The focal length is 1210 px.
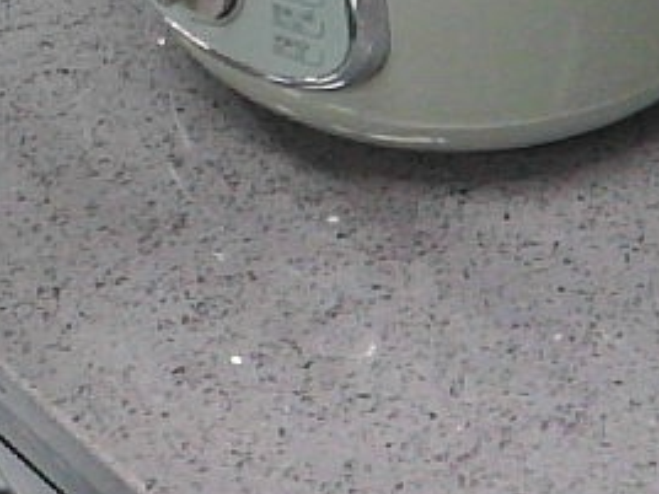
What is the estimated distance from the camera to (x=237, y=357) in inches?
15.08

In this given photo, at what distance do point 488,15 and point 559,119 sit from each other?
5.5 centimetres

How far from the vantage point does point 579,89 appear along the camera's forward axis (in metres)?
0.380

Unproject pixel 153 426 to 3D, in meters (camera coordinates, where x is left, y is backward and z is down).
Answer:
(0.053, -0.370, 0.054)

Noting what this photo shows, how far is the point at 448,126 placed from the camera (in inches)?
15.29

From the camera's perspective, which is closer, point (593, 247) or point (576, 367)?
point (576, 367)

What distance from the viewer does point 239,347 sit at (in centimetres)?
38.6

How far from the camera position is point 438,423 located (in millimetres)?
366

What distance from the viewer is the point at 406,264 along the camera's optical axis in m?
0.402

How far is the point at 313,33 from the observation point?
0.364m

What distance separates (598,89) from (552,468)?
0.120 m

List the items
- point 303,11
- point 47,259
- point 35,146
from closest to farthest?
point 303,11
point 47,259
point 35,146

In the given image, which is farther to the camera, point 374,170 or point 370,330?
point 374,170

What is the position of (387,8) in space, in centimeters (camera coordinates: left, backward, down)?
(-1.7, -35.1, -6.9)

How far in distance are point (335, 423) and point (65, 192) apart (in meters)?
0.133

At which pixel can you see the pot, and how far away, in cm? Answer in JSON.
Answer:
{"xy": [495, 23], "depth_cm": 35.4}

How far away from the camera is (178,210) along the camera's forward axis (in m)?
0.420

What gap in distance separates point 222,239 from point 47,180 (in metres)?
0.069
